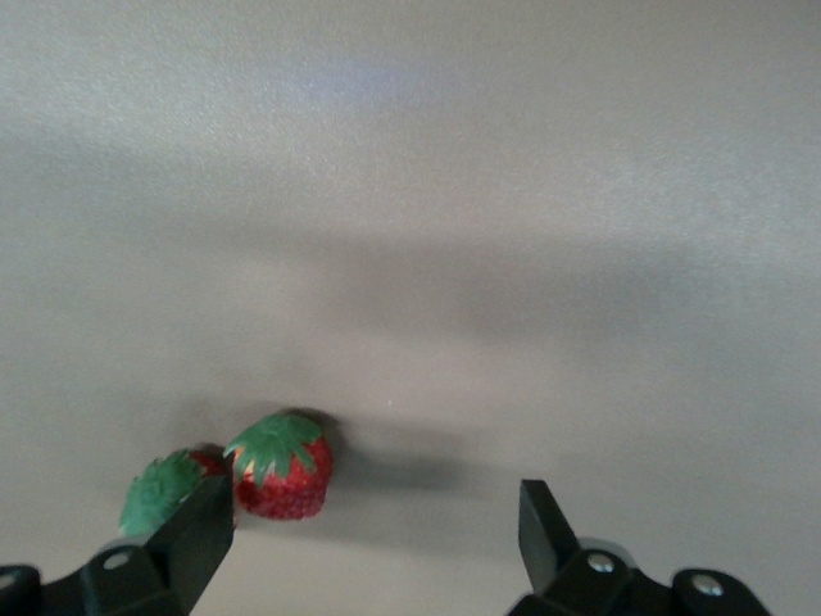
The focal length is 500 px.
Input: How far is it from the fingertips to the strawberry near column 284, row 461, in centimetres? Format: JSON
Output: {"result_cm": 4}
